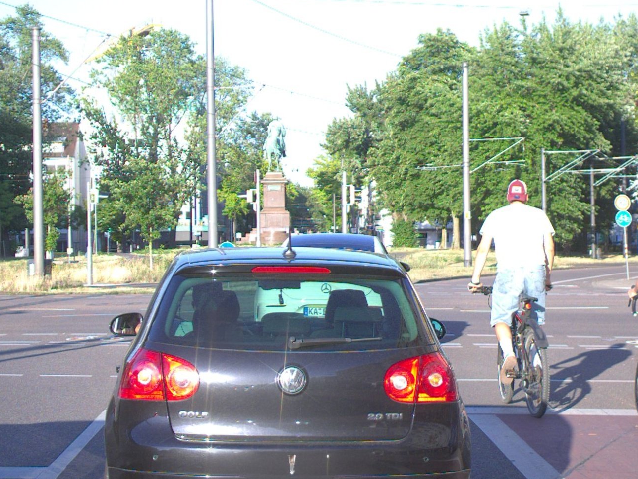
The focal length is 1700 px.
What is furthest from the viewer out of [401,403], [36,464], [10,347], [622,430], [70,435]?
[10,347]

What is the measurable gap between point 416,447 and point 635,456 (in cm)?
494

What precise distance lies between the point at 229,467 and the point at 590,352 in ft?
48.2

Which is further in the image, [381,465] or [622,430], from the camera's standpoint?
[622,430]

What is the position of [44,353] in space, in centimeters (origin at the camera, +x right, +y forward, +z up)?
(-332, 2060, -137)

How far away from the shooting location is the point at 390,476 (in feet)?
23.7

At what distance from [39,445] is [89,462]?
3.11ft

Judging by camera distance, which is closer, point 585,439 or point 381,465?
point 381,465

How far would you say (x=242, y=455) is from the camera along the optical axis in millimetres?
7298

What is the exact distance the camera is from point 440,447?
7.41 metres

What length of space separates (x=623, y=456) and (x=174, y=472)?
547 centimetres

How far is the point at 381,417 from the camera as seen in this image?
7.35m

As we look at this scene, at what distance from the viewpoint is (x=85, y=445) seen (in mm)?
12038

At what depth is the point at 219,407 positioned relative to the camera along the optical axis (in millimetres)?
7364

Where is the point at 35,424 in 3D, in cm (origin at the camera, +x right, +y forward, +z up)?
(-223, 1334, -144)

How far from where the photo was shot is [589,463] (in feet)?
37.7

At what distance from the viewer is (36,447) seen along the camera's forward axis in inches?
471

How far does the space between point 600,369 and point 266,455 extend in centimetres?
1235

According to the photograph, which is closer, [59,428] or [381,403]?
[381,403]

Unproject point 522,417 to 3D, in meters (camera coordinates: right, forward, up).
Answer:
(1.73, 14.40, -1.49)

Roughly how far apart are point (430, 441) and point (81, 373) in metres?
10.9

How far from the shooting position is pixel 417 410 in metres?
7.57

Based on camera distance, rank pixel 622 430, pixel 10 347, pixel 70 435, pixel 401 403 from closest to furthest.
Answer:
pixel 401 403 → pixel 70 435 → pixel 622 430 → pixel 10 347
